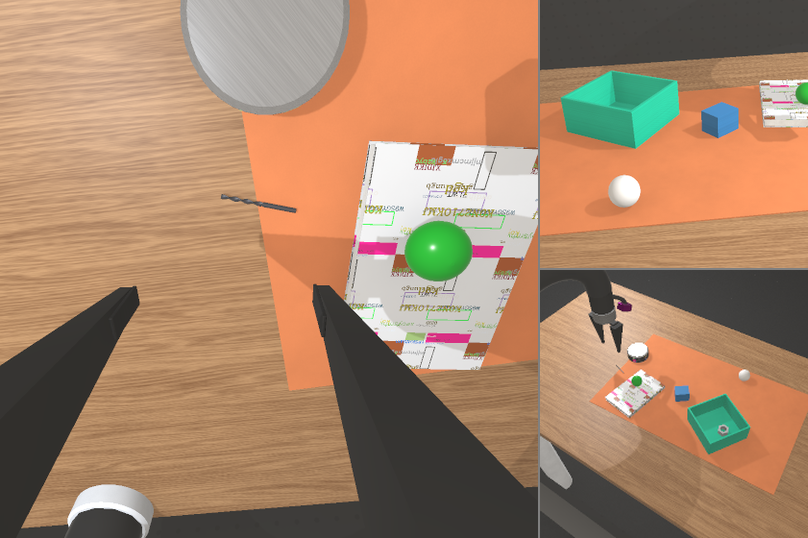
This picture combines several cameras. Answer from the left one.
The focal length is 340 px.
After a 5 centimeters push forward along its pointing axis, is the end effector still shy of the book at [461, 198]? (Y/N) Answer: Y.
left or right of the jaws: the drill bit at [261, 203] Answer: Hmm, right.
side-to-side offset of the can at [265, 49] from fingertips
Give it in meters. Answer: My estimate is 0.018 meters to the right.
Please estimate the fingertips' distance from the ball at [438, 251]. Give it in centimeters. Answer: Roughly 13.6 centimeters.
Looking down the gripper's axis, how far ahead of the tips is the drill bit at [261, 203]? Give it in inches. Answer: 4.3 inches ahead.
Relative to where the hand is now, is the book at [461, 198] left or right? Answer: That's right.
